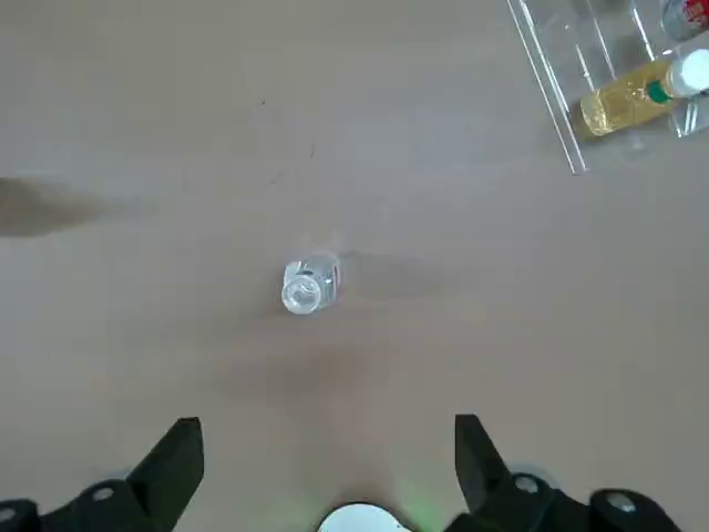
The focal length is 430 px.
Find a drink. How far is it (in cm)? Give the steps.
Location: (648, 93)
Edges: (634, 71), (653, 118)
Span in pixels = sqrt((653 - 634)^2 + (118 - 71)^2) = 51 px
Real span ≈ 5.9 cm
Depth = focal length * real span / span in pixels = 430 * 5.9 / 51 = 49.7 cm
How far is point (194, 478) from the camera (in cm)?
13.4
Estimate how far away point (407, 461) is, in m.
0.678
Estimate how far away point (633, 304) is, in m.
0.629
